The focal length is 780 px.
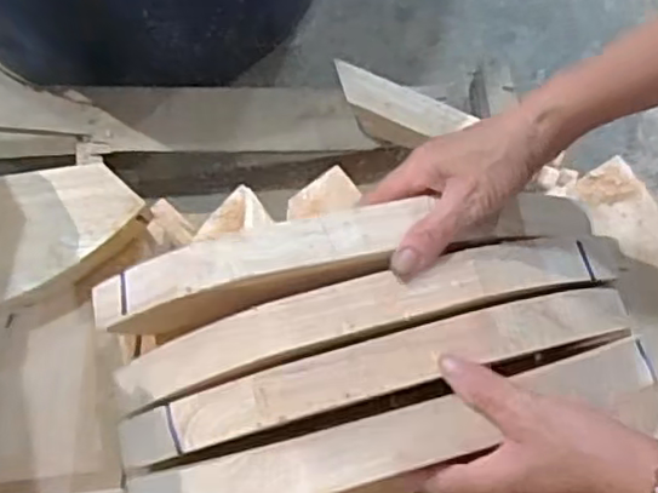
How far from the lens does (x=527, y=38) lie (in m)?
1.040

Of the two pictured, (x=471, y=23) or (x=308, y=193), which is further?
(x=471, y=23)

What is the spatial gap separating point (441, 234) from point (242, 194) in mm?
180

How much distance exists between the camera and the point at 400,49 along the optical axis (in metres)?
1.039

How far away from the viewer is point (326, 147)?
95.0 cm

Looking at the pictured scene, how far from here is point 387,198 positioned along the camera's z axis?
19.19 inches

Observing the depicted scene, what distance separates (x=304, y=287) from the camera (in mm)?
468

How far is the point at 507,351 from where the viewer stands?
45.8 cm

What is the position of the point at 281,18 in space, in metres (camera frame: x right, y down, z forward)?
(-0.061, -0.296, 1.013)

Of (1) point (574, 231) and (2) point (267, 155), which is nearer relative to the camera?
(1) point (574, 231)

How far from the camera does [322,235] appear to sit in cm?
47.4

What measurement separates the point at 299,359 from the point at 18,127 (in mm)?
612

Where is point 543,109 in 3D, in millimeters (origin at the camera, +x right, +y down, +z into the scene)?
(117, -75, 424)

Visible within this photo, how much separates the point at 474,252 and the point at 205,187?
61.8 centimetres

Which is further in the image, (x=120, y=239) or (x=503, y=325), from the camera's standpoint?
(x=120, y=239)

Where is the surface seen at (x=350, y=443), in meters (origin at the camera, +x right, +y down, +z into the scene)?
(0.012, 0.110, 0.439)

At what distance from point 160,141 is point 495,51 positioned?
1.497 feet

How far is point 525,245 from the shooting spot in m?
0.488

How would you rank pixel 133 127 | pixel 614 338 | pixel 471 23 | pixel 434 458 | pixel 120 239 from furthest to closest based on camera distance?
pixel 471 23 → pixel 133 127 → pixel 120 239 → pixel 614 338 → pixel 434 458

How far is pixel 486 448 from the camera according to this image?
436mm

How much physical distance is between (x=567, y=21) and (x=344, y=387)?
2.529 feet

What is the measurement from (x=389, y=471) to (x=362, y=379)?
0.053 m

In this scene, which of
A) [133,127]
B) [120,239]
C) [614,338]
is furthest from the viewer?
[133,127]
